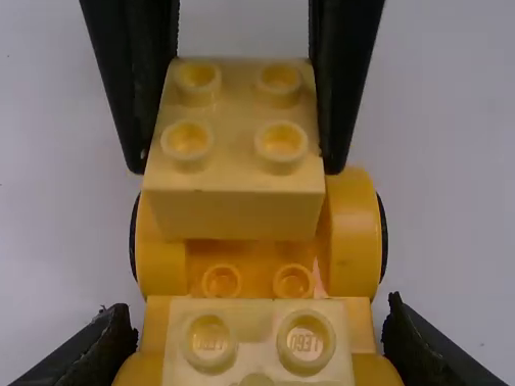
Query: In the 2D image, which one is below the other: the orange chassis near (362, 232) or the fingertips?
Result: the fingertips
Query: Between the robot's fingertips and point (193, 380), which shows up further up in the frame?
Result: the robot's fingertips
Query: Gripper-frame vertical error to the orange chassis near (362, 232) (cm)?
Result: 2.4cm up
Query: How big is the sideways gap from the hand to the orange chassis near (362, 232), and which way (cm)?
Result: 2.4cm to the right
